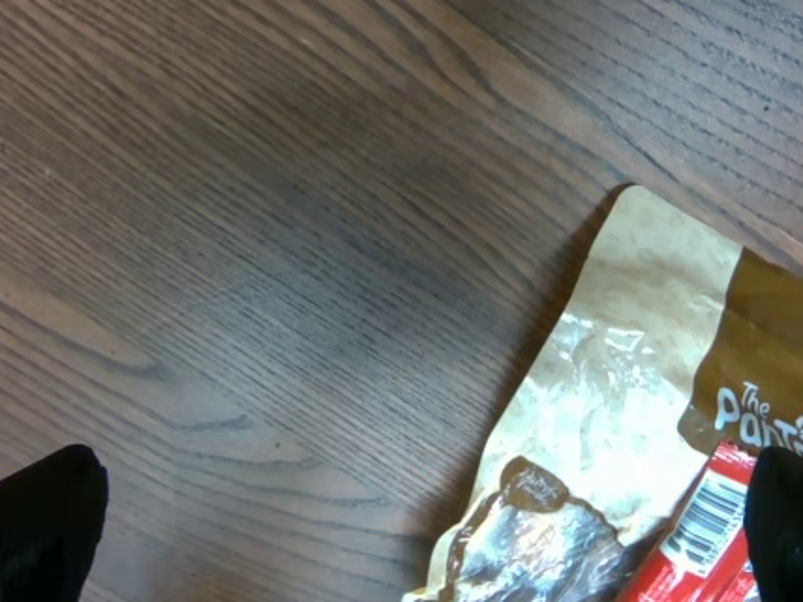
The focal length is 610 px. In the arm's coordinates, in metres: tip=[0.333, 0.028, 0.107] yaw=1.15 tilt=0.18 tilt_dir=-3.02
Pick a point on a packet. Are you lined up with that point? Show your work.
Packet: at (704, 349)
Going straight down, the gripper lands at: (448, 266)
Offset right in the image ~ 0.079 m
Offset up in the image ~ -0.018 m
Image right, in the arm's axes = (cos(yaw), sin(yaw)) = (cos(1.15), sin(1.15)) = (0.408, 0.913)
Image up, in the arm's axes = (-sin(yaw), cos(yaw)) = (-0.913, 0.408)
Move = offset right * image right + offset up * image up = 0.079 * (0.408, 0.913) + (-0.018) * (-0.913, 0.408) = (0.049, 0.065) m
Target = tip + move = (0.333, 0.028) + (0.049, 0.065) = (0.382, 0.093) m
Distance to move = sqrt(0.049**2 + 0.065**2) = 0.081 m
Lined up (within 0.02 m)? 0.081 >= 0.02, so no
